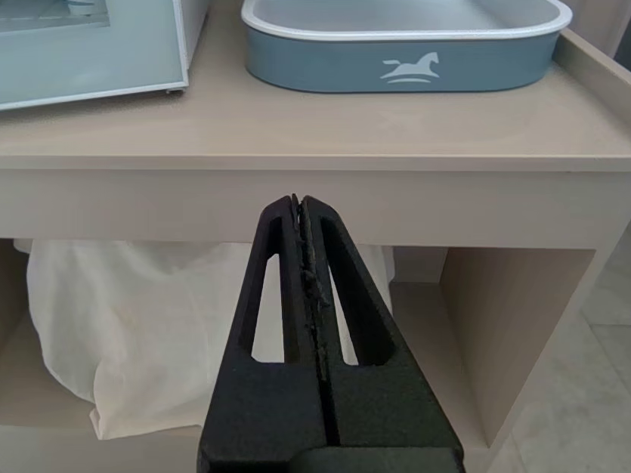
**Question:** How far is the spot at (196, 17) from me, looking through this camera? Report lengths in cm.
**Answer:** 54.6 cm

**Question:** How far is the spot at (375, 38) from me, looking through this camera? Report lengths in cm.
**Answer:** 47.3 cm

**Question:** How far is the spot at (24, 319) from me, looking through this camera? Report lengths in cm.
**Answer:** 85.4 cm

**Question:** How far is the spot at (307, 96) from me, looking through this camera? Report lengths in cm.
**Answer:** 49.9 cm

